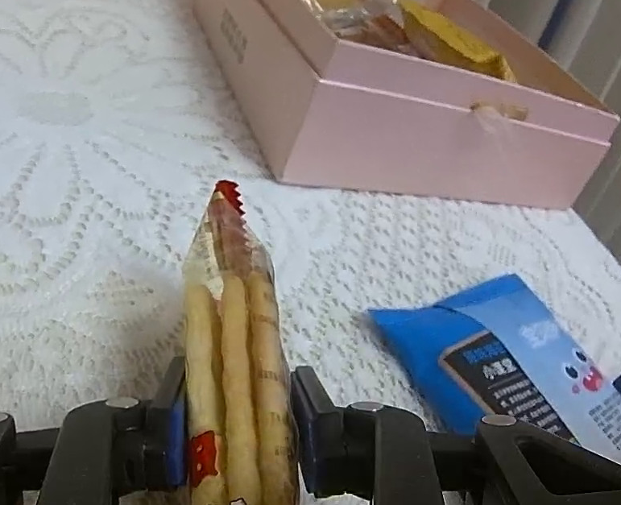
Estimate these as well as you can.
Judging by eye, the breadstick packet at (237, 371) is 5.0 inches from the camera.
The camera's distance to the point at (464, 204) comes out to 12.1 inches.
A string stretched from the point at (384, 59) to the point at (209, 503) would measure 7.2 inches.
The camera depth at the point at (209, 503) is 4.2 inches.
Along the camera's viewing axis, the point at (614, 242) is 44.6 inches out.
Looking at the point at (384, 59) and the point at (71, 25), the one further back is the point at (71, 25).
